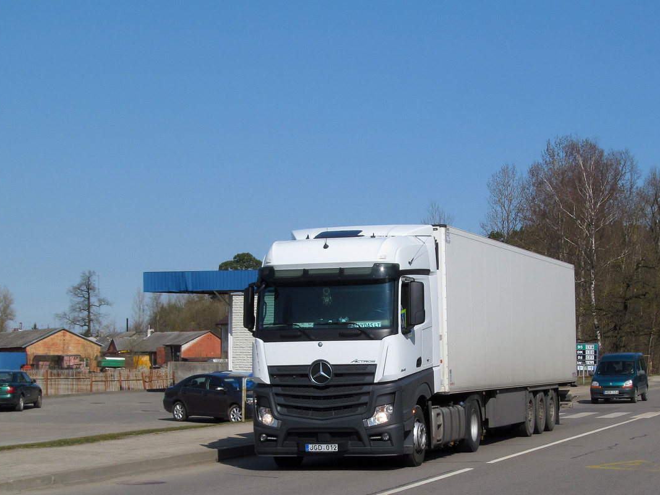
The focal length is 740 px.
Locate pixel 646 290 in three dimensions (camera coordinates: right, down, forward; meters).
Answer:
(20.87, 2.84, 48.89)

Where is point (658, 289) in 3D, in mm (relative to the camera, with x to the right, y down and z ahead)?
(22006, 2800, 49621)

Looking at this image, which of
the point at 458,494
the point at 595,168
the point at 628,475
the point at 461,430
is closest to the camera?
the point at 458,494

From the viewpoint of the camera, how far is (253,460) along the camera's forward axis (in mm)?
13198

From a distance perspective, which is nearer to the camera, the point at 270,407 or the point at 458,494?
the point at 458,494

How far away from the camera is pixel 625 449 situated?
1371 cm

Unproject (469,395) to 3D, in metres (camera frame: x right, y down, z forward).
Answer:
(2.52, 2.67, 13.38)

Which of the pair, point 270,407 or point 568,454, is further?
point 568,454

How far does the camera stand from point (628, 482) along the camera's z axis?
32.3 feet

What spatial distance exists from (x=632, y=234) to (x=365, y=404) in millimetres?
48933

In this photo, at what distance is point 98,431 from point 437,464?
1198 cm

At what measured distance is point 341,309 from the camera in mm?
10697

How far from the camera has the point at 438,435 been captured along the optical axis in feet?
38.8

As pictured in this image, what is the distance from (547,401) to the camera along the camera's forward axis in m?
17.9

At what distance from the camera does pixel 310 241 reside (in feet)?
37.2

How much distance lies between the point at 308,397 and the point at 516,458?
4.14 metres

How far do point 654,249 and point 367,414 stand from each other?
5850 cm

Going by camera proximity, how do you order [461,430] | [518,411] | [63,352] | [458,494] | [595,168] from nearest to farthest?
1. [458,494]
2. [461,430]
3. [518,411]
4. [595,168]
5. [63,352]

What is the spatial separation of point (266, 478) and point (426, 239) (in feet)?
14.9

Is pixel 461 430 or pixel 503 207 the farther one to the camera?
pixel 503 207

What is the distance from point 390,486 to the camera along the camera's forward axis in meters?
9.52

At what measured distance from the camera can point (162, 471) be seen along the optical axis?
11.8 meters

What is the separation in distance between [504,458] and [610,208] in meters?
37.2
